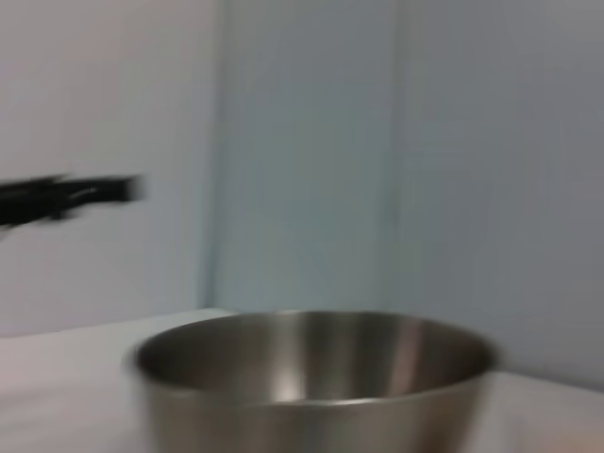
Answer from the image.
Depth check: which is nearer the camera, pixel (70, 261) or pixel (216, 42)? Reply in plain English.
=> Should be pixel (70, 261).
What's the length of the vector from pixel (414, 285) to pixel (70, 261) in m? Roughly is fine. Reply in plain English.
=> Straight line: 0.51 m.
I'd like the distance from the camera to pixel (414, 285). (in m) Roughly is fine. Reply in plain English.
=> That's 0.73 m.
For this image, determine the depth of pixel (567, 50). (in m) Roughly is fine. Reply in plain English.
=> That's 0.58 m.
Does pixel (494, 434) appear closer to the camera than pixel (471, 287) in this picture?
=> yep
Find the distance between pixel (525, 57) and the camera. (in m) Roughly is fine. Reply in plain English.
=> Its depth is about 0.62 m.
